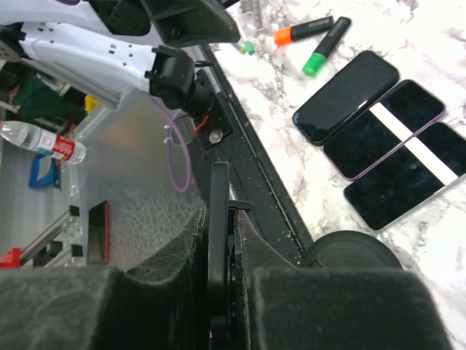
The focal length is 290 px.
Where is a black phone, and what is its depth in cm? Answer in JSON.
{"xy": [408, 109], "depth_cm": 36.4}
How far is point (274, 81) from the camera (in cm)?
51.4
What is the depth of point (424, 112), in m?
0.352
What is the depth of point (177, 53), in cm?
47.9
